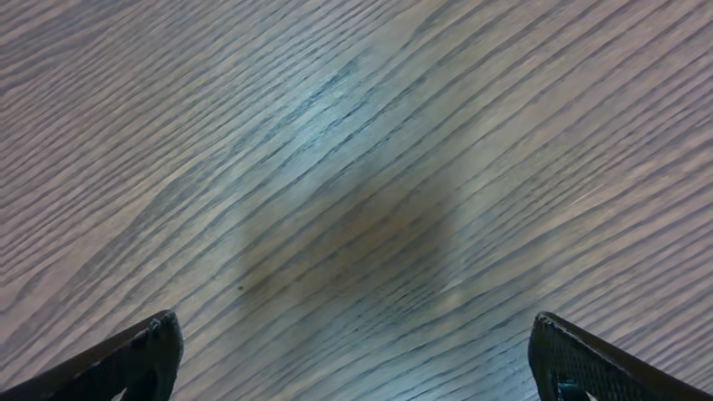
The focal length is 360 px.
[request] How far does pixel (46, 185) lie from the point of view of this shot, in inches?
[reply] Roughly 7.0 in from the viewpoint.
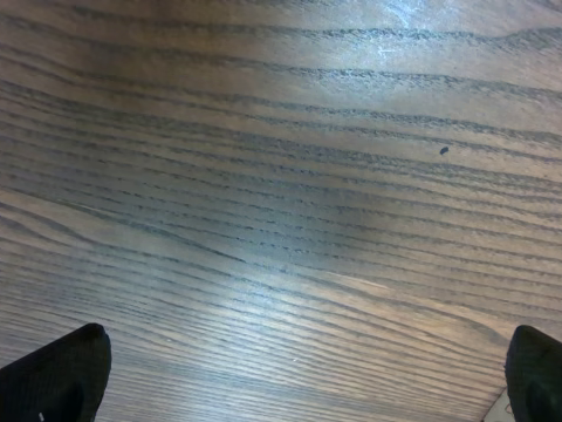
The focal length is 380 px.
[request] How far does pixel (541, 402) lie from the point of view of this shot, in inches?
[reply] Roughly 2.9 in from the viewpoint.
